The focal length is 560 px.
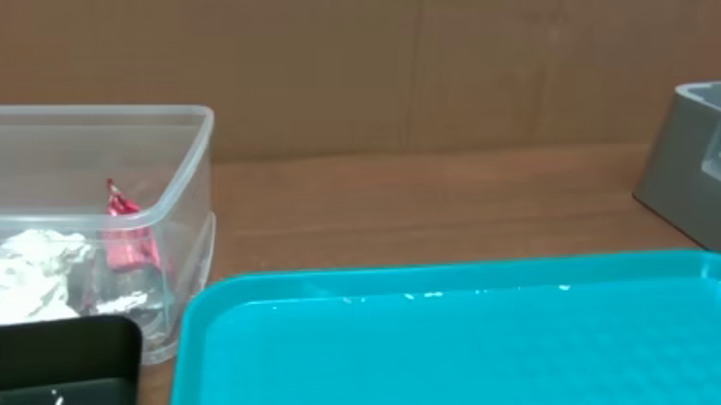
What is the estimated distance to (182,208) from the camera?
1.077 ft

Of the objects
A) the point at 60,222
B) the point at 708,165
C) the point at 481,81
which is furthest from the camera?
the point at 481,81

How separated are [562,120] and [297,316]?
1.419 ft

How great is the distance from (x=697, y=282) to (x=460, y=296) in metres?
0.18

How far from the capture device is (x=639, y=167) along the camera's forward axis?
62.8cm

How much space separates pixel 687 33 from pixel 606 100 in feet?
0.33

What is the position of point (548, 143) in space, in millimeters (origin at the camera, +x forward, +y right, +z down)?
(679, 213, -67)

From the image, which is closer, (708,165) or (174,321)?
(174,321)

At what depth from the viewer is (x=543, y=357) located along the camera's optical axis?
0.35 m

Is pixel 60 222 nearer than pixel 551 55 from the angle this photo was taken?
Yes

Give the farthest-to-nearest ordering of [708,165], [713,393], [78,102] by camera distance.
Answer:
[78,102] → [708,165] → [713,393]

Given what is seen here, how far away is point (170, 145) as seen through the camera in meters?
0.44

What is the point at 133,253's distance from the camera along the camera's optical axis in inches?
11.44

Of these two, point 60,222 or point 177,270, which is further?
point 177,270

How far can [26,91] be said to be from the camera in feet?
1.77

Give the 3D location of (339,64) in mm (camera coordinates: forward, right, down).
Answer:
(587, -24, -142)

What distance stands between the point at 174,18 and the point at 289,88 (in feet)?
0.44

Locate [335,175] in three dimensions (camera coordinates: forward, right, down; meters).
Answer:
(0.577, -0.027, -0.027)

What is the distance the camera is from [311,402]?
30.8cm

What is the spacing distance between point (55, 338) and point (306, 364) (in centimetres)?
14.6

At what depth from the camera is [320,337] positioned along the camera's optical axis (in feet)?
1.17

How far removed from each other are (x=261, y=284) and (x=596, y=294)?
23.7 cm

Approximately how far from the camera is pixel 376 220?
0.50 metres
